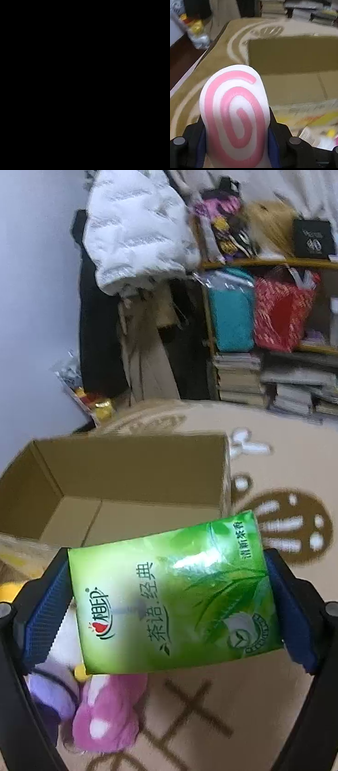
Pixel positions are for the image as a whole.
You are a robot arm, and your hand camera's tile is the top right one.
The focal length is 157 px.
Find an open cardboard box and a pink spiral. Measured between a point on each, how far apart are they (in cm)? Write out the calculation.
Open cardboard box: at (312, 78), depth ≈ 34.1 cm
Pink spiral: at (236, 123), depth ≈ 9.2 cm
Offset in the image plane ≈ 18.1 cm
Depth offset = 34.1 - 9.2 = 24.9 cm
Total distance = sqrt(offset in the image plane^2 + depth offset^2) = sqrt(18.1^2 + 24.9^2) = 30.8 cm
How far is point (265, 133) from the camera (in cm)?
9.3
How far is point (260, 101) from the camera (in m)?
0.098
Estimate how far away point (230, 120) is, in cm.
9.3
